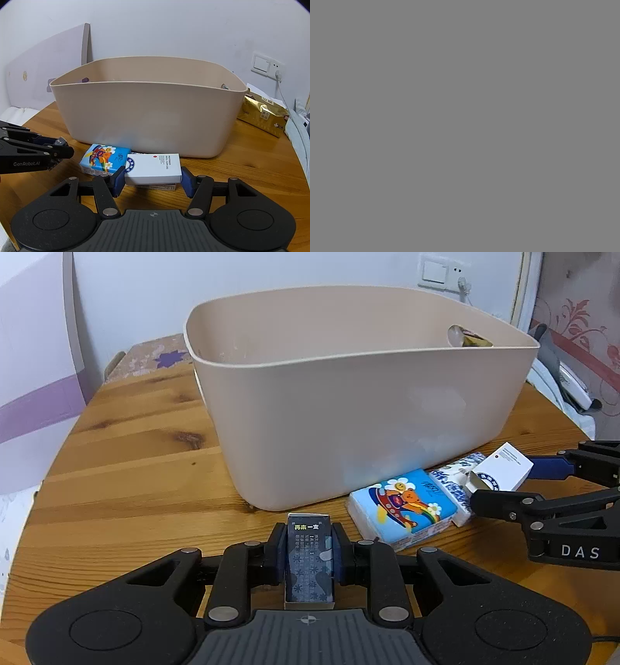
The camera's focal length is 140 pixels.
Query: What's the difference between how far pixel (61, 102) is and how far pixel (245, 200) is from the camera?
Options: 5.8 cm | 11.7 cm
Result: 11.7 cm
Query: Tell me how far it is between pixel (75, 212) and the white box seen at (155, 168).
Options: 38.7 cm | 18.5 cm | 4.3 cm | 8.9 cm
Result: 8.9 cm
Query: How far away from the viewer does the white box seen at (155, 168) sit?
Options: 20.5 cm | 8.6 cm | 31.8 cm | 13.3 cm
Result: 13.3 cm
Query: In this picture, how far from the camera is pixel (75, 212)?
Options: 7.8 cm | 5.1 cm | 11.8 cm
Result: 5.1 cm
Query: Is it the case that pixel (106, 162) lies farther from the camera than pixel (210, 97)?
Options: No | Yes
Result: Yes
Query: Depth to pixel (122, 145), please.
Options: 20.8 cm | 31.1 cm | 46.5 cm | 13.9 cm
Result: 20.8 cm
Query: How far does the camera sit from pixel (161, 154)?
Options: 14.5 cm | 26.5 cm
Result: 14.5 cm
